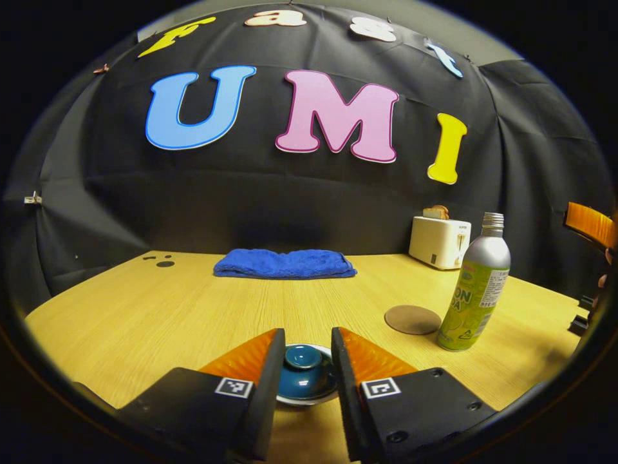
<question>Give the pixel coordinates of the desk.</question>
<answer>(x=154, y=315)</answer>
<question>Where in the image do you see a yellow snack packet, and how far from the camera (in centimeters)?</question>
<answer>The camera can't see the yellow snack packet from here.</answer>
<question>Checking: how far is the round coaster from my camera right now? (Unit: centimeters)</question>
<answer>Somewhere near 24.3 cm.</answer>
